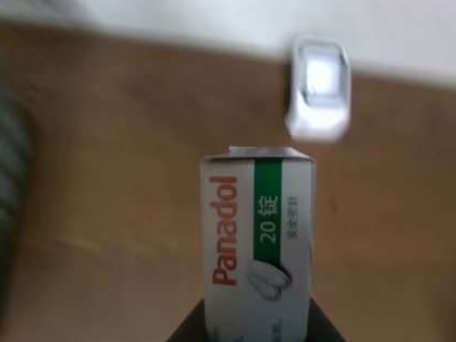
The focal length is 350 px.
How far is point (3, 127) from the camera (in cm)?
47.5
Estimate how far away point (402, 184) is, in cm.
60.9
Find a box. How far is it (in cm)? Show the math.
Location: (259, 180)
Edge pixels: (205, 267), (310, 267)
Apparent span = 310 − 205 = 105 px
Physical span ≈ 2.2 cm
Distance from the camera = focal length × physical span / apparent span = 350 × 2.2 / 105 = 7.3 cm
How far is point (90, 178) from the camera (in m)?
0.506
